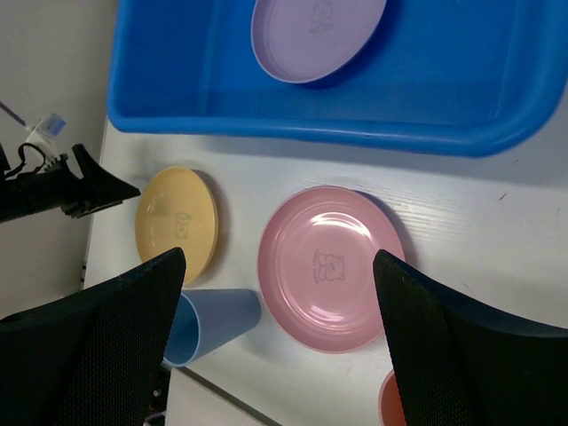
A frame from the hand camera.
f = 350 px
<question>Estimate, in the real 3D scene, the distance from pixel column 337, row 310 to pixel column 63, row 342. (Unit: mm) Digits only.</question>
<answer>384</answer>
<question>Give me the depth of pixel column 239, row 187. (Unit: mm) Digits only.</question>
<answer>531</answer>
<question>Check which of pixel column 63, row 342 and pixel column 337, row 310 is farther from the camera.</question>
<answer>pixel column 337, row 310</answer>
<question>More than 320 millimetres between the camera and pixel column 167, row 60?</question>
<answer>yes</answer>
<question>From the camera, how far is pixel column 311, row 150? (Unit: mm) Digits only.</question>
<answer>466</answer>
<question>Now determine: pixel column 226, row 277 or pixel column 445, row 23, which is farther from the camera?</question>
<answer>pixel column 226, row 277</answer>
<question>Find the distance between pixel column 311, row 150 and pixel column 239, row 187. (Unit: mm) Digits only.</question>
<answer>132</answer>
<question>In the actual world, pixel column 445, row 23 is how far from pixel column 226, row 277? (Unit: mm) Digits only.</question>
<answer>437</answer>
